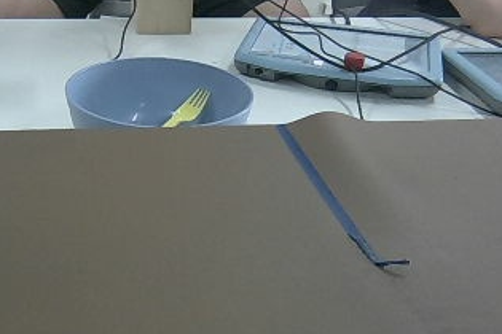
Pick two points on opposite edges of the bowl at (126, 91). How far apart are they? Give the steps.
True size ≈ 19.6 cm
Opposite edges: (66, 94), (250, 90)
Size in the image = √((250 − 66)² + (94 − 90)²) = 184 px
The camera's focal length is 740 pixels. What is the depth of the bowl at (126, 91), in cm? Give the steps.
Distance from the camera = focal length × true size / size in the image = 740 × 19.6 / 184 = 78.8 cm
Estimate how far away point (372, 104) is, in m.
1.01
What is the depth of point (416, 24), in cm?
131.3
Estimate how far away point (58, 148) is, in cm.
63.3
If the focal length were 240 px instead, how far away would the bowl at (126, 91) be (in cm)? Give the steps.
Distance from the camera = focal length × true size / size in the image = 240 × 19.6 / 184 = 25.6 cm
